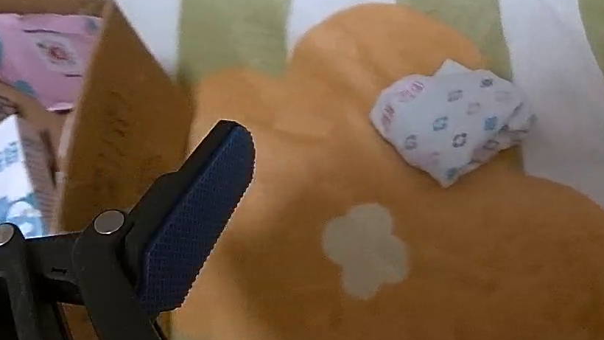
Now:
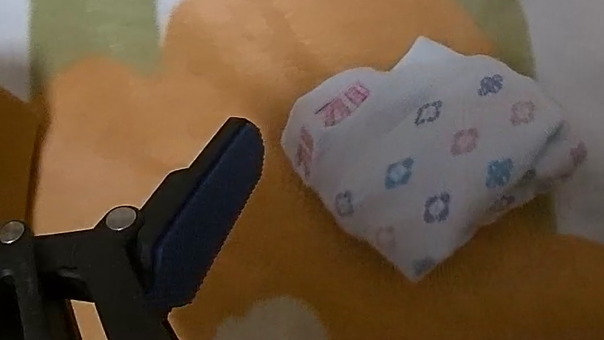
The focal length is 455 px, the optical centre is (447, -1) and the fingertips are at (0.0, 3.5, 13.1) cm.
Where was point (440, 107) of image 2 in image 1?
[461, 92]
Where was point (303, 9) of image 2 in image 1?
[378, 42]
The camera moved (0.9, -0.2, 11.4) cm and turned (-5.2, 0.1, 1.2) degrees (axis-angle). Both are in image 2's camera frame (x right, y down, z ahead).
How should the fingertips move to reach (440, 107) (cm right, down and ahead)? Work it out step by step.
In image 1: (461, 92)
Lens distortion: small
With the camera's turn undone = (461, 92) rotated by (5.2, -0.1, -1.2) degrees = (462, 49)
Disparity in y = 49 − 107 = -58 px
Pixels from centre = 49 − (-1) = 50 px
Depth = (focal length × move down − pixels from centre × move ahead) ÷ disparity = (455 × (-0.2) − 50 × 11.4) ÷ (-58) = (-91 − 570) ÷ (-58) = -661 ÷ (-58) = 11.4 cm
Right of the camera = (x − centre x) × depth ÷ focal length = (440 − 447) × 11.4 ÷ 455 = -0.2 cm
Down from the camera = (y − centre y) × depth ÷ focal length = (107 − (-1)) × 11.4 ÷ 455 = 2.7 cm
From the fingertips = (right, down, depth) − fingertips = (-0.2, 2.7, 11.4) − (0.0, 3.5, 13.1) = (-0.2, -0.8, -1.7) cm
Between the fingers? maybe
